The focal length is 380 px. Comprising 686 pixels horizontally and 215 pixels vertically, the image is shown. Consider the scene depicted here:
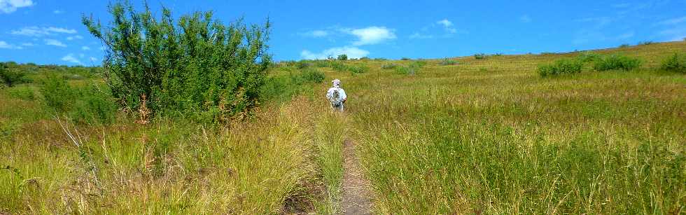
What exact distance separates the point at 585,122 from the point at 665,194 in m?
4.55

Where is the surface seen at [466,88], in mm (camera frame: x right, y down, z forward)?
(5377, -822, 16641)

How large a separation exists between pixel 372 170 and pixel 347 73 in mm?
34126

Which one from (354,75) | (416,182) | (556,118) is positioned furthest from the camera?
(354,75)

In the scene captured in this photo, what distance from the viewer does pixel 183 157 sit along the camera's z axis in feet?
14.8

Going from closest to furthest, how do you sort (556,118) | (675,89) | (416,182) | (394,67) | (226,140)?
(416,182), (226,140), (556,118), (675,89), (394,67)

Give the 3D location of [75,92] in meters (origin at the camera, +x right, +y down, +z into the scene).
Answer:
(-7.84, -0.43, 11.20)

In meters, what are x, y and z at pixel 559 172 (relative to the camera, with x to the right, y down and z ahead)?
(2.09, 0.63, 3.70)

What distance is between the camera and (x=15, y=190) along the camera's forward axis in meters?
3.90

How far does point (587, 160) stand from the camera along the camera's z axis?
150 inches

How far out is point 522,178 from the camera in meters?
3.35

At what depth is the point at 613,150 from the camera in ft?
13.2

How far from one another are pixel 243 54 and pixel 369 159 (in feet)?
19.7

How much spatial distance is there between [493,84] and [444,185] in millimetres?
16555

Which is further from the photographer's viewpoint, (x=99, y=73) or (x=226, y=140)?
(x=99, y=73)

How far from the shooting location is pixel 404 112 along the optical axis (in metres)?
9.04

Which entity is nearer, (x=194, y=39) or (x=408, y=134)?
(x=408, y=134)

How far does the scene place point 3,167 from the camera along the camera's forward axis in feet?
13.8

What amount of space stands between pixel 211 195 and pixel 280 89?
35.2ft

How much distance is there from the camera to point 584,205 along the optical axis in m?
2.75

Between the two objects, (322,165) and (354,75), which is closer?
(322,165)

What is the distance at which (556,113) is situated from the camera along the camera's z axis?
329 inches

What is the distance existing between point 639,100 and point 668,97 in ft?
4.90
